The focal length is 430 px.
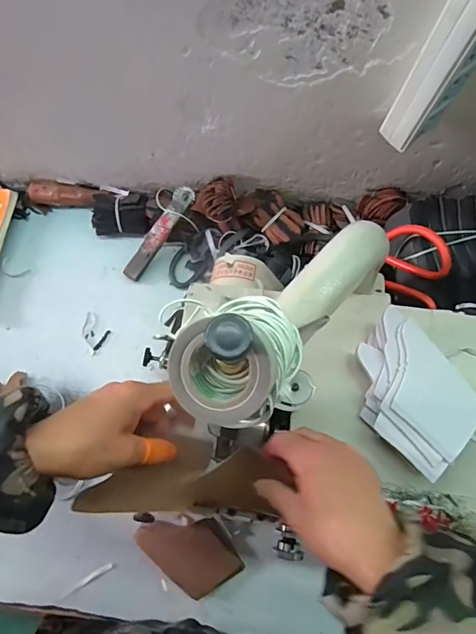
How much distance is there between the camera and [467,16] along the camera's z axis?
0.988 feet

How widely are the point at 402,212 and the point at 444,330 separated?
0.567 ft

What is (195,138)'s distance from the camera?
521mm

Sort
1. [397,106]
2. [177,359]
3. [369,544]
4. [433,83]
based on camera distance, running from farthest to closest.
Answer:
[397,106] > [433,83] > [369,544] > [177,359]

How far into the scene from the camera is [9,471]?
0.920 ft

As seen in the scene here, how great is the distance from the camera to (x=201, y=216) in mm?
610

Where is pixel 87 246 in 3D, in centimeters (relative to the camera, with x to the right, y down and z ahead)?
(-22.4, -10.5, 64.5)

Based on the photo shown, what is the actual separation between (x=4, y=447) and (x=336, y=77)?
16.76 inches

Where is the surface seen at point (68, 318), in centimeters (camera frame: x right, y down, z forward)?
(-23.5, 0.3, 60.0)

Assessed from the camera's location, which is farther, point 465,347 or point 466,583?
point 465,347

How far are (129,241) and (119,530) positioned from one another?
15.51 inches

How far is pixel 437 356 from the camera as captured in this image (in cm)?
39.5

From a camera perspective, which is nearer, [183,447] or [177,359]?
[177,359]

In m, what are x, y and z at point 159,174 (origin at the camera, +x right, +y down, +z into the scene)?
(-0.109, -0.197, 0.600)

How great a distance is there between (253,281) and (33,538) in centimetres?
38.4

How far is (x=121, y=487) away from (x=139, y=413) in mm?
68

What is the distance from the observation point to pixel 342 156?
0.527m

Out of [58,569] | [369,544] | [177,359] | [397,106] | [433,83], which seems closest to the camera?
[177,359]

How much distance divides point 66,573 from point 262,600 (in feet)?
0.741

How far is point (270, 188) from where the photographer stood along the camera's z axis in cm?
60.0

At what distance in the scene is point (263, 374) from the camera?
213 mm

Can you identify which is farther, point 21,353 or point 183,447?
point 21,353

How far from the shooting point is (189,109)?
0.478 m
